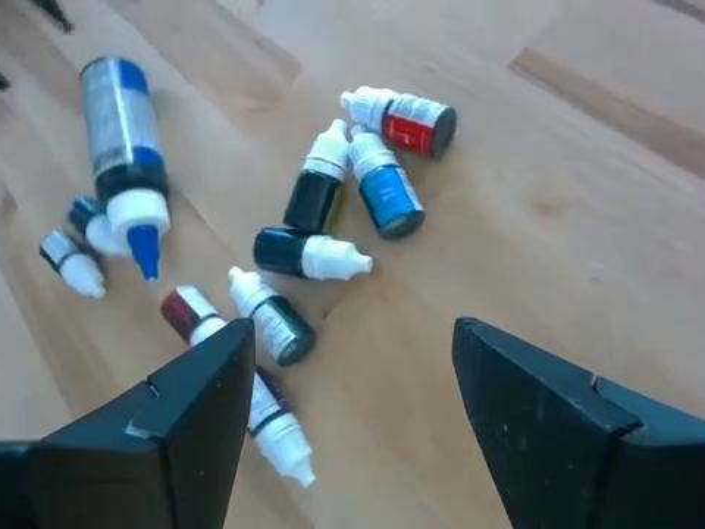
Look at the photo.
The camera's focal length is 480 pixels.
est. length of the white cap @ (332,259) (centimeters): 3
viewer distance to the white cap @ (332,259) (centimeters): 18
